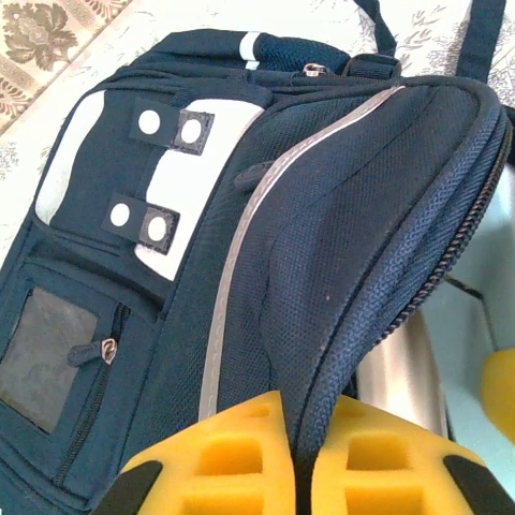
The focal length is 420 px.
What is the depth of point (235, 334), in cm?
10.8
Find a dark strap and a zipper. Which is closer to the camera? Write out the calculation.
Dark strap: at (477, 48), depth ≈ 31.7 cm
Zipper: at (468, 227), depth ≈ 7.9 cm
Comparison: 7.9 < 31.7
Answer: zipper
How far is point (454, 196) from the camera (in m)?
0.079
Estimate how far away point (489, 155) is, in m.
0.082
